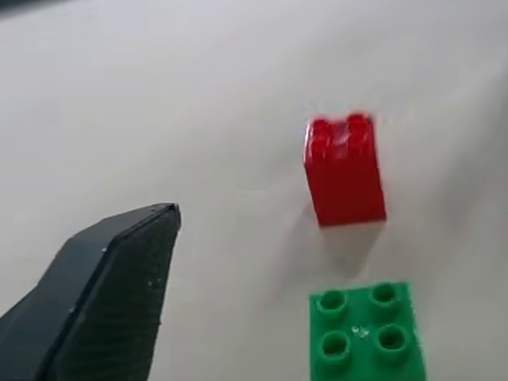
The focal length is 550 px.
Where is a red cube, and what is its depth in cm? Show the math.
Location: (341, 166)
Edges: (335, 120), (350, 223)
Apparent size = sqrt((350 - 335)^2 + (223 - 120)^2) = 104 px
True size: about 4.7 cm
Depth = focal length * true size / apparent size = 550 * 4.7 / 104 = 24.9 cm
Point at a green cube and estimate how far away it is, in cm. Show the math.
Location: (366, 355)
Edges: (311, 370), (421, 358)
Apparent size = sqrt((421 - 311)^2 + (370 - 358)^2) = 111 px
True size: about 3.0 cm
Depth = focal length * true size / apparent size = 550 * 3.0 / 111 = 14.9 cm
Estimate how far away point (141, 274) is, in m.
0.08
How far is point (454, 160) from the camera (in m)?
0.27
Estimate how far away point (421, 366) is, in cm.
14.3
